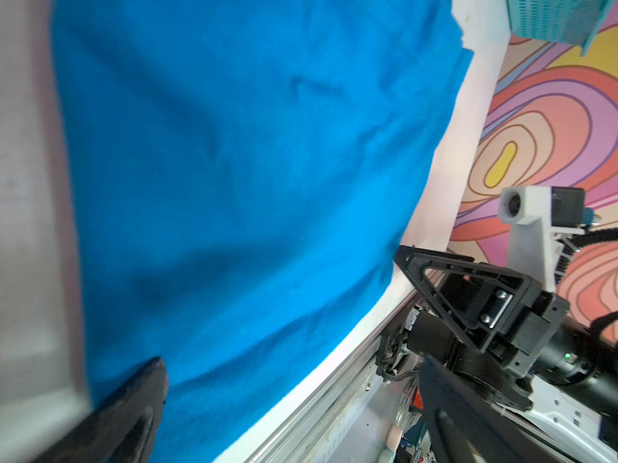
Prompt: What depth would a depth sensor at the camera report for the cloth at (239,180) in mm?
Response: 85 mm

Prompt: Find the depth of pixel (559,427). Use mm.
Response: 358 mm

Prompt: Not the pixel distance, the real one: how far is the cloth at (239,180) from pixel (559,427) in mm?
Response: 503 mm

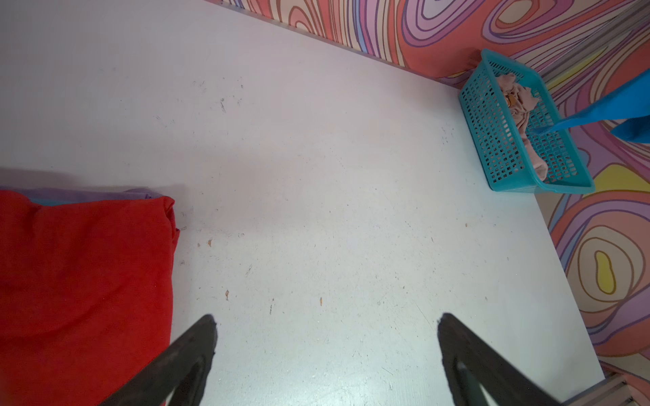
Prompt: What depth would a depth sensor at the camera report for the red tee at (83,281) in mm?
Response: 187 mm

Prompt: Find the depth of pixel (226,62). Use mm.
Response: 385 mm

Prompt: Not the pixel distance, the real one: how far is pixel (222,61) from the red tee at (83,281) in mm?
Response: 342 mm

